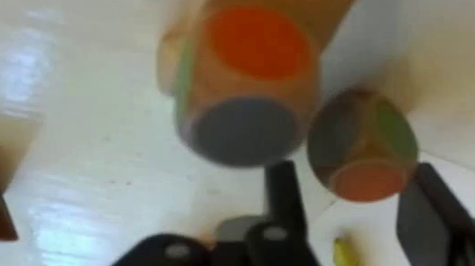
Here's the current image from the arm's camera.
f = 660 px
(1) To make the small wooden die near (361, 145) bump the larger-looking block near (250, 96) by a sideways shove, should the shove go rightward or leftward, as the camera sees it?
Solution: leftward
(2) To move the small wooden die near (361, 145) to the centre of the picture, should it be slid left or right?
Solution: left
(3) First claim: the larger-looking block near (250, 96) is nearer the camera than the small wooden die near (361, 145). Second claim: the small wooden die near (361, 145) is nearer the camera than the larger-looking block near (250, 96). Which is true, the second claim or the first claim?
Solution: the first claim
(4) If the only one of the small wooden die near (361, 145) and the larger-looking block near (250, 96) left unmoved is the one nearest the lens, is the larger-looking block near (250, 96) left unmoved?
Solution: yes
